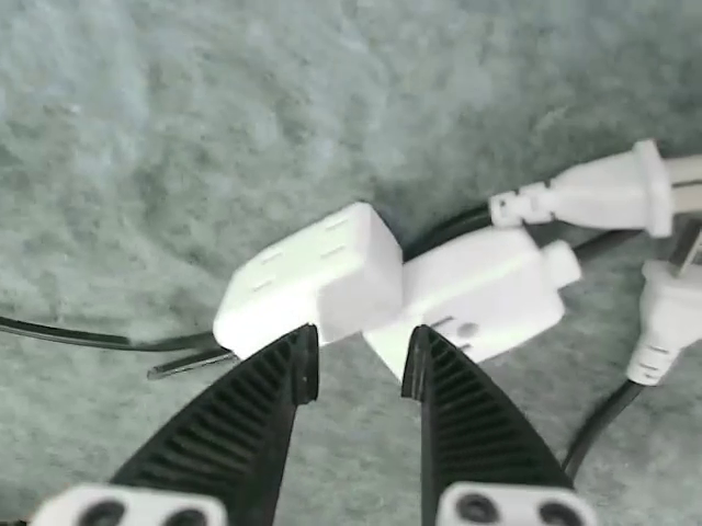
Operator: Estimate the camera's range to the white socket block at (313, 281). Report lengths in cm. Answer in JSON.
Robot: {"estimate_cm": 12.9}
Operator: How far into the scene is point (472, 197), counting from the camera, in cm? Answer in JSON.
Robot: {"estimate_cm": 13.8}
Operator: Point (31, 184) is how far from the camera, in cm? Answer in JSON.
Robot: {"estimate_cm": 14.7}
